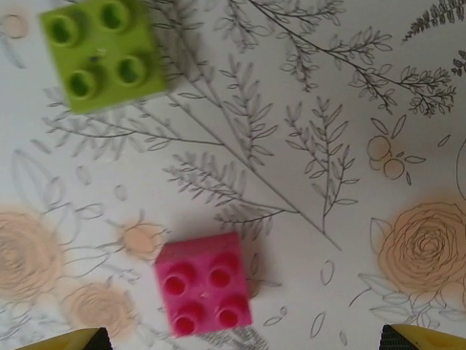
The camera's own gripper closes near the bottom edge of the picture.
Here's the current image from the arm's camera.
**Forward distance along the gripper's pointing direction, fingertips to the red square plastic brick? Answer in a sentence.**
That'd be 4.1 centimetres.

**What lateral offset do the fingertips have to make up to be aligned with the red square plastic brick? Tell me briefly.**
1.5 centimetres to the left, roughly.

